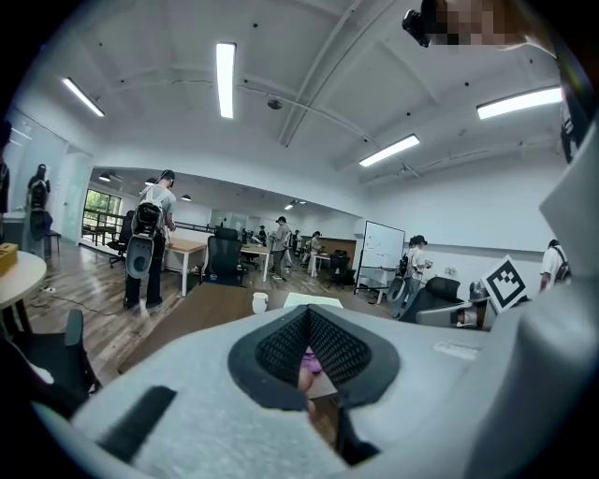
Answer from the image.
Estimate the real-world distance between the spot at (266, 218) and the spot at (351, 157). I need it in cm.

~340.4 cm

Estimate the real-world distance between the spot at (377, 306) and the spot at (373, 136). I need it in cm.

~355.0 cm

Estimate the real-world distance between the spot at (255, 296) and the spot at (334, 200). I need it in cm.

~341.0 cm

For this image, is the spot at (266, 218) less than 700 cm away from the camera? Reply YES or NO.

YES

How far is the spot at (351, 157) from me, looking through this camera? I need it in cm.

~317.0 cm

